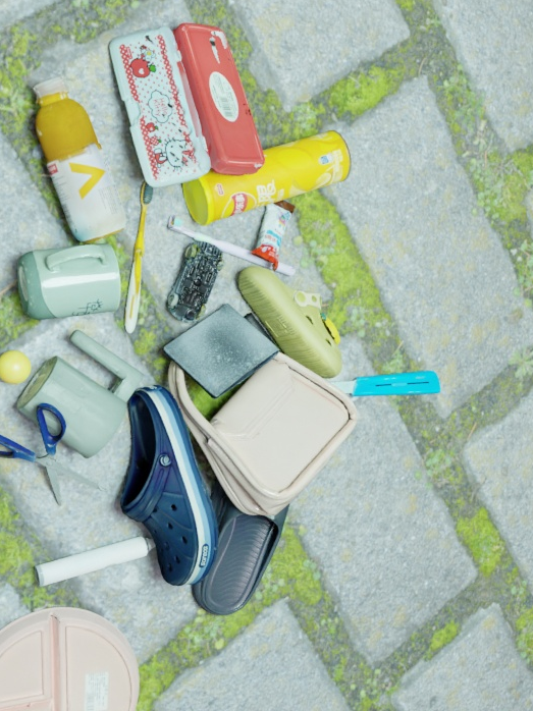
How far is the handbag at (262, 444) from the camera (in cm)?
117.9
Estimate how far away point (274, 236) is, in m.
1.207
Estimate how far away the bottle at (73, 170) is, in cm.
109.5
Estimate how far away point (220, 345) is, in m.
1.162
